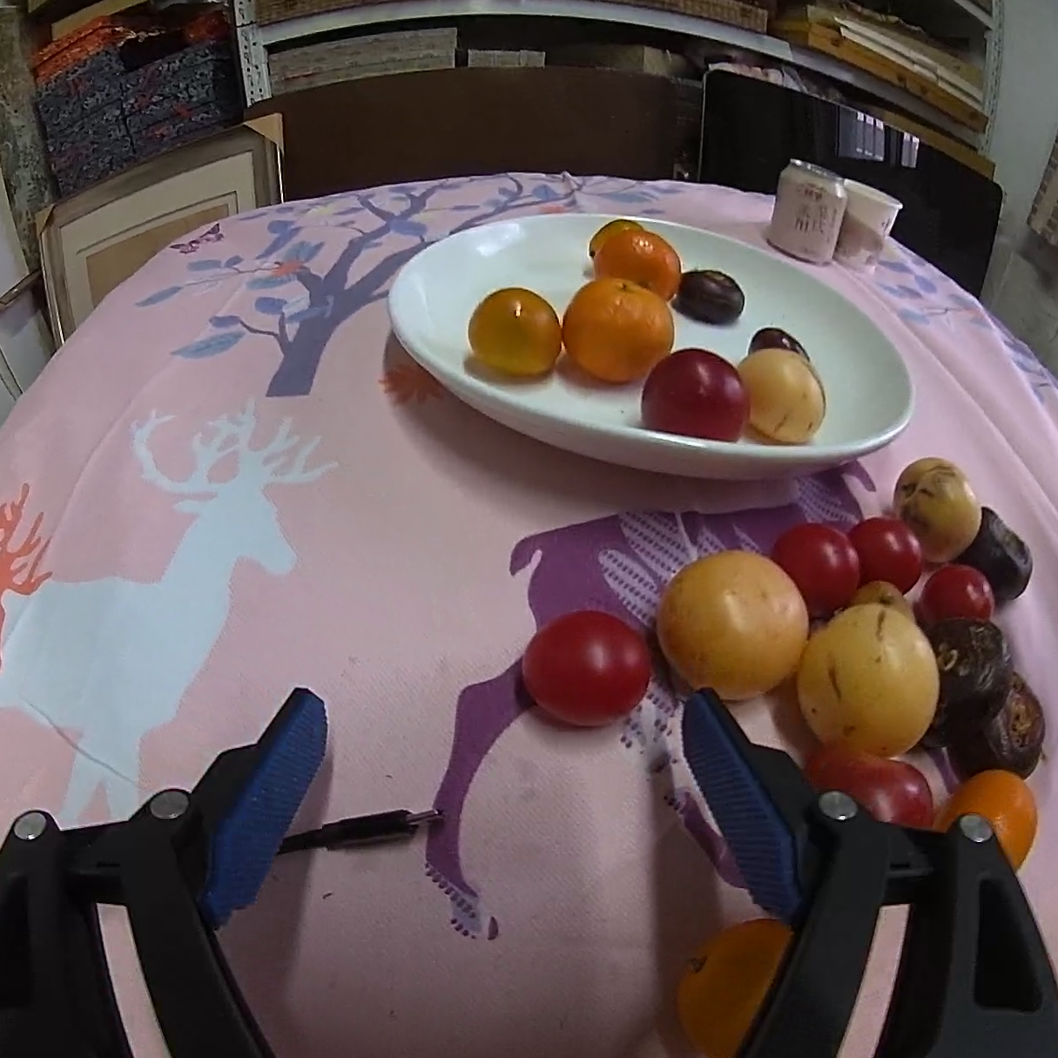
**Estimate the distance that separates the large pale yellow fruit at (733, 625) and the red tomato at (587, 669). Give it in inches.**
Around 1.6 in

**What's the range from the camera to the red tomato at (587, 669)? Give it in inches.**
Around 4.9 in

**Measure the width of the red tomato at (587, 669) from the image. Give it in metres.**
Around 0.031 m

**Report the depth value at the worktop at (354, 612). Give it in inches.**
Around 6.2 in

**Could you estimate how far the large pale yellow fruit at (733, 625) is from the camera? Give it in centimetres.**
Around 12.6 cm

